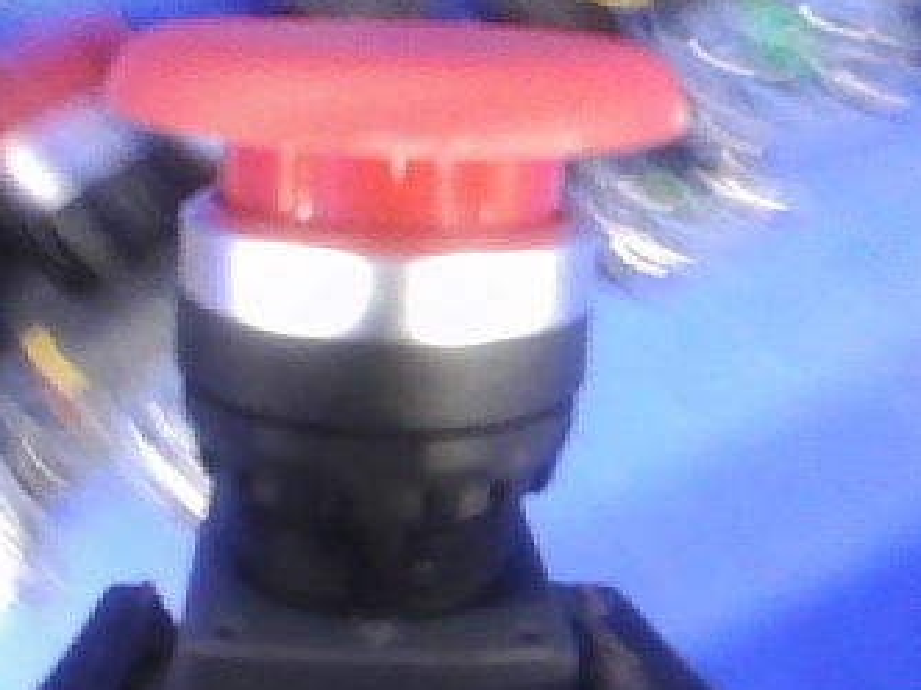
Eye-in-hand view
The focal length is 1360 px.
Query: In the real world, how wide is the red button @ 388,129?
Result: 1.4 cm
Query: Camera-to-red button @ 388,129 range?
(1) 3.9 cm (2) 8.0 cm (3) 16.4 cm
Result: (2)
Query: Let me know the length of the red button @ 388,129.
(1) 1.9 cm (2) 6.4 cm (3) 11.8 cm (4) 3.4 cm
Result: (4)
